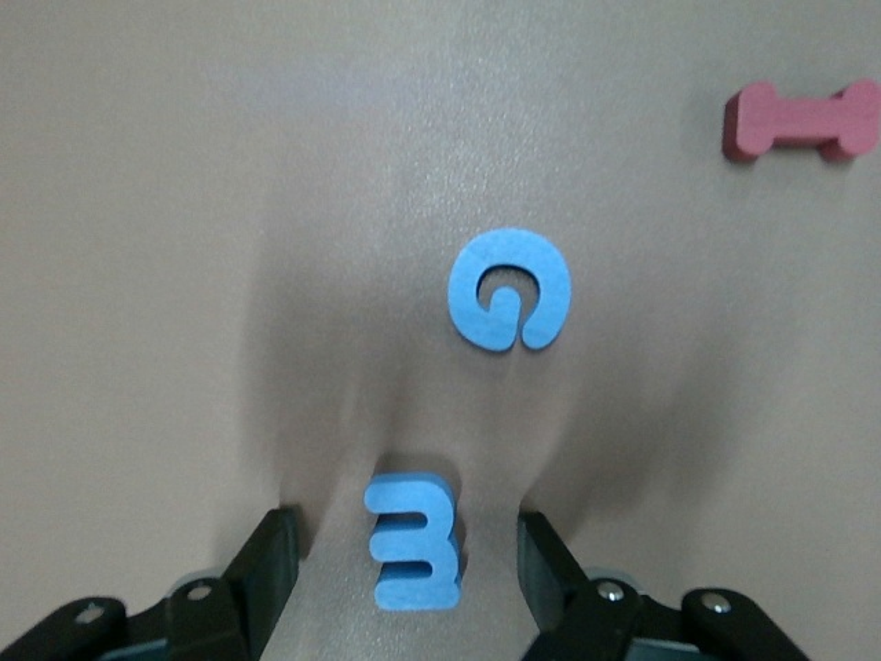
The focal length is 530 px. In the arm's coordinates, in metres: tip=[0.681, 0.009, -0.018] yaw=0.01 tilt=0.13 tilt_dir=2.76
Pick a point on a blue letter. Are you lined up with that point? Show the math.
Blue letter: at (510, 247)
Spot straight below the gripper: (408, 526)
Error right in the picture: about 0.032 m
Error up in the picture: about 0.083 m
Picture right, in the arm's axes = (cos(yaw), sin(yaw)) = (cos(0.01), sin(0.01)) = (1.000, 0.010)
Picture up, in the arm's axes = (-sin(yaw), cos(yaw)) = (-0.010, 1.000)
Move = error right * picture right + error up * picture up = 0.032 * (1.000, 0.010) + 0.083 * (-0.010, 1.000) = (0.031, 0.083) m
Goal = tip + move = (0.681, 0.009) + (0.031, 0.083) = (0.712, 0.092) m
Distance to move = sqrt(0.031^2 + 0.083^2) = 0.089 m
Lined up (within 0.02 m)? 0.089 >= 0.02, so no
